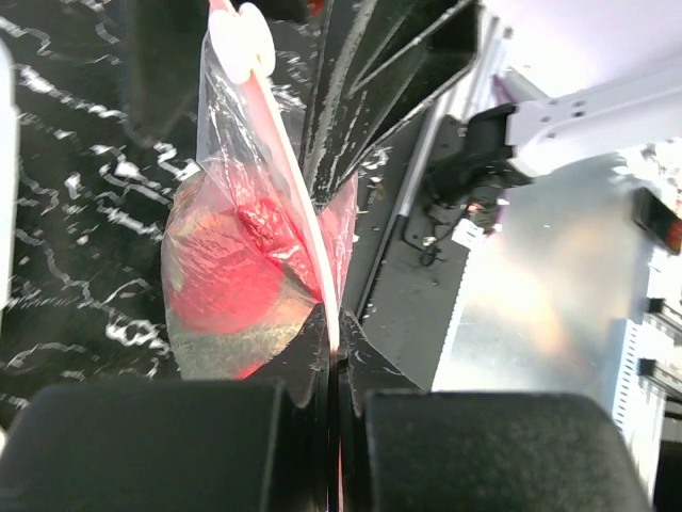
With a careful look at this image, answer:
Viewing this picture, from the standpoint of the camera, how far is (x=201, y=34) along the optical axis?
0.172 metres

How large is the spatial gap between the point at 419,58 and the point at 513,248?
1.704 ft

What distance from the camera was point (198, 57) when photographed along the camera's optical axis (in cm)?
17.3

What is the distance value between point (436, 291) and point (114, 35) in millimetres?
462

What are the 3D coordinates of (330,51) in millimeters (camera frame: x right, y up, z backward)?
(-3, 56, -110)

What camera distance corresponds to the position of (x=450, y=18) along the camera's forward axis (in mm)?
133

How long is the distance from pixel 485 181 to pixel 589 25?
0.383 meters

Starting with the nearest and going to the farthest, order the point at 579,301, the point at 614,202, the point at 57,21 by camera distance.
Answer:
the point at 57,21 → the point at 579,301 → the point at 614,202

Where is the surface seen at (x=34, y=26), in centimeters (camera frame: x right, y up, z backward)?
(-29.4, 22.3, -39.4)

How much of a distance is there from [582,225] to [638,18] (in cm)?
30.3

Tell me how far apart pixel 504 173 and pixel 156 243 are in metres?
0.363

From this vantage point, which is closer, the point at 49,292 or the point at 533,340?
the point at 49,292

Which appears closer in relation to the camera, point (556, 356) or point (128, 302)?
point (128, 302)

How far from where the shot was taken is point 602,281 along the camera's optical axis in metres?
0.679

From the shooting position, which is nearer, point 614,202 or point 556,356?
point 556,356

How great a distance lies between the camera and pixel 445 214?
551 mm

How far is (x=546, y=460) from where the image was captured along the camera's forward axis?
33 mm

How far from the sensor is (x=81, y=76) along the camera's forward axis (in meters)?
0.405

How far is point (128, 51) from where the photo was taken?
15.2 cm

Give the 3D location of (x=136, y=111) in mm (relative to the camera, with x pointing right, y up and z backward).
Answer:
(-80, 58, -160)

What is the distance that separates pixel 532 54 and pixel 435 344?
0.510 meters

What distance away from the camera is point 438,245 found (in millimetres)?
548

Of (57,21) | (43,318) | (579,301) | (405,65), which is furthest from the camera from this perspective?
(579,301)
